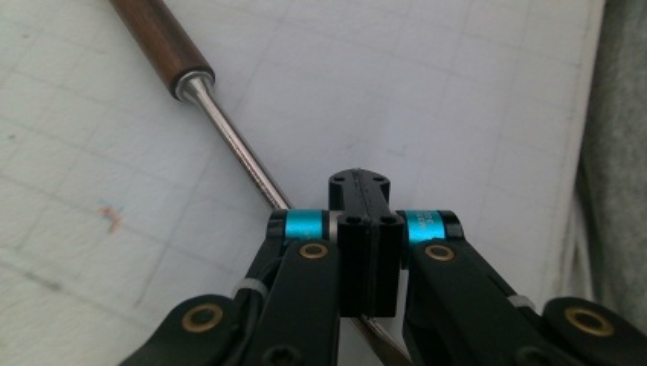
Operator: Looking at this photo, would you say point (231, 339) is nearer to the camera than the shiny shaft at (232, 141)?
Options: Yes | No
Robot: Yes
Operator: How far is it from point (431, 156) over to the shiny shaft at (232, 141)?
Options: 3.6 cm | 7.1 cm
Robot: 7.1 cm
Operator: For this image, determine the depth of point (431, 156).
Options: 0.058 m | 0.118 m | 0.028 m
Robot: 0.118 m
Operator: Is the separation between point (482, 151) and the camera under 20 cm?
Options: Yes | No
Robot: Yes
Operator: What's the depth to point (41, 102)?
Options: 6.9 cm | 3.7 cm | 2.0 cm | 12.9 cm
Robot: 12.9 cm
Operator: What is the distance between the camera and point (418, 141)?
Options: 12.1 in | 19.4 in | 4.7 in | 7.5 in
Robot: 4.7 in
